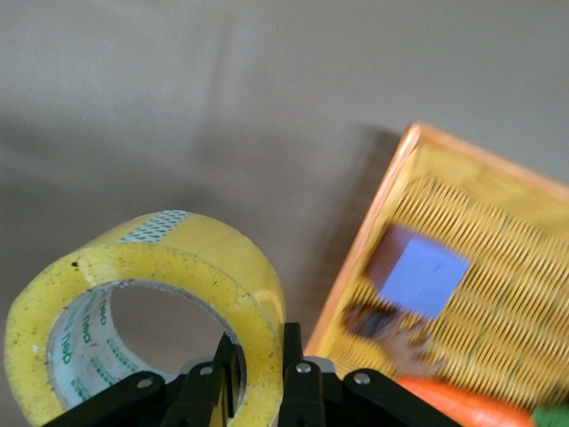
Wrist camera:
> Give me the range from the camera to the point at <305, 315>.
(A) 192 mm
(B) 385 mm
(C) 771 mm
B
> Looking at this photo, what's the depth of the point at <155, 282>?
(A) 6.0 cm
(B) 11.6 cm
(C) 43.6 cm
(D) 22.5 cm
B
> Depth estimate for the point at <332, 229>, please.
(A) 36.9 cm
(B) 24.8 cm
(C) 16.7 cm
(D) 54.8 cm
A
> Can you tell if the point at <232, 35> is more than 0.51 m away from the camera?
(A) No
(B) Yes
A
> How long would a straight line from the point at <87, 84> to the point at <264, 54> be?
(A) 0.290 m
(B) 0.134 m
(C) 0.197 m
C
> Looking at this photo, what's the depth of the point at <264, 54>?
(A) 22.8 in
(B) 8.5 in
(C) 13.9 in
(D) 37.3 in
C
